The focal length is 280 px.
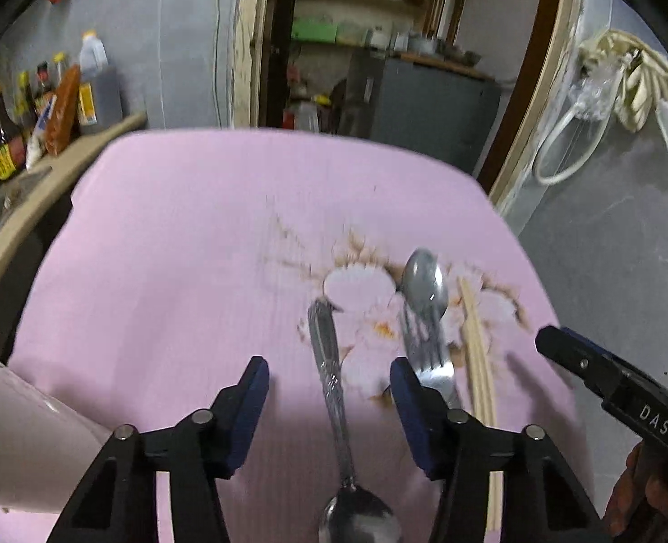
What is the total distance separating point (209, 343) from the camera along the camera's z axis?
0.481ft

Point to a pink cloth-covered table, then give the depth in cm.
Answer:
[176,258], 18.2 cm

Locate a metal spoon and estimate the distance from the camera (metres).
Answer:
(338, 412), 0.131 metres

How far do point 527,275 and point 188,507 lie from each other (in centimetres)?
29.8

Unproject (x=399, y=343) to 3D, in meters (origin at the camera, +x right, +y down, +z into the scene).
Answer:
(0.041, 0.044, 0.165)

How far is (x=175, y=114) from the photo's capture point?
1.534ft

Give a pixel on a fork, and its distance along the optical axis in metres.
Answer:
(429, 353), 0.162 metres

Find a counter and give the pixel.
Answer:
(43, 186)

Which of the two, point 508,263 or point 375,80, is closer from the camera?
point 508,263

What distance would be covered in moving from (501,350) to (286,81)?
138.2cm

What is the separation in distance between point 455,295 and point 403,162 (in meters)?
0.186

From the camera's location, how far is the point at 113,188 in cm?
20.1

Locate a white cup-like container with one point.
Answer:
(23,448)

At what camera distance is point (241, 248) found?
199 millimetres

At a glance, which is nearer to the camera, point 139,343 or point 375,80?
point 139,343

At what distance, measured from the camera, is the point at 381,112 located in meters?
0.824

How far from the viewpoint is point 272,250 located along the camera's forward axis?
0.668ft

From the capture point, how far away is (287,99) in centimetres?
128.9

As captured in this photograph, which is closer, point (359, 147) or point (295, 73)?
point (359, 147)

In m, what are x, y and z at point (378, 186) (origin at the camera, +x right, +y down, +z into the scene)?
(0.046, -0.089, 0.276)

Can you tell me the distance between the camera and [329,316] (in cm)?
17.3

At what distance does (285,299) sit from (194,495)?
13.9 centimetres
